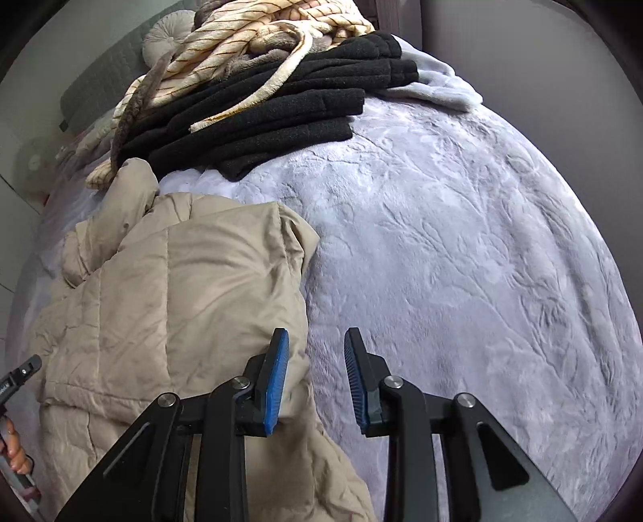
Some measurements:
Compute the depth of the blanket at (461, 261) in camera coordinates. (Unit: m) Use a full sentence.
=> The z-distance from the camera to the blanket at (461, 261) is 0.156 m.
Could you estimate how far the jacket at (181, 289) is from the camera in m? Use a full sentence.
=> The z-distance from the camera to the jacket at (181, 289) is 0.145 m.
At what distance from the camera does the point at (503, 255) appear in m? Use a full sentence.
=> From the viewpoint of this photo, the point at (503, 255) is 0.152 m away.
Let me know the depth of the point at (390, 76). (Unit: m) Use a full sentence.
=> In camera coordinates, the point at (390, 76) has a depth of 0.230 m.
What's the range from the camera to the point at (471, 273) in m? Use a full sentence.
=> The camera sees the point at (471, 273) at a depth of 0.152 m.
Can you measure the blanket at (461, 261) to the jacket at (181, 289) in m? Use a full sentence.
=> The blanket at (461, 261) and the jacket at (181, 289) sit about 0.194 m from each other.
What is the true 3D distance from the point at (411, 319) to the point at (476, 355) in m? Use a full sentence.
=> The real-world distance between the point at (411, 319) and the point at (476, 355) is approximately 0.051 m.
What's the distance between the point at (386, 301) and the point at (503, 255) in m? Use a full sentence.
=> The direct distance between the point at (386, 301) and the point at (503, 255) works out to 0.106 m.
